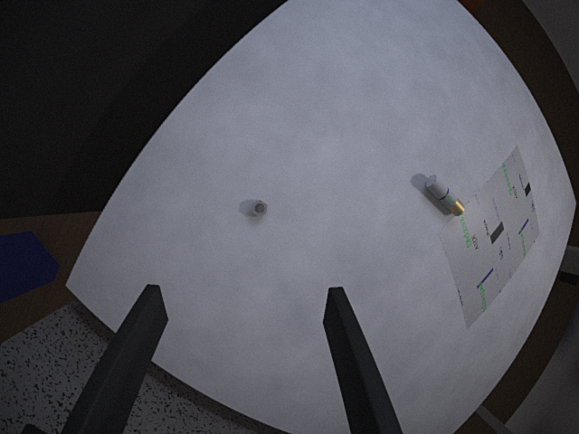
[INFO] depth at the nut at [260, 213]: 26.9 centimeters.
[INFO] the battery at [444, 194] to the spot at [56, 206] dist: 66.3 centimeters.
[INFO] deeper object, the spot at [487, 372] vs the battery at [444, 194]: The spot at [487, 372].
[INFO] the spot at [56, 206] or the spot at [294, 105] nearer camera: The spot at [294, 105].
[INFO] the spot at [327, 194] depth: 28.8 centimeters.
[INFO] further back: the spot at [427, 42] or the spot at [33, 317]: The spot at [33, 317].
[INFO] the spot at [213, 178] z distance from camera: 26.7 centimeters.
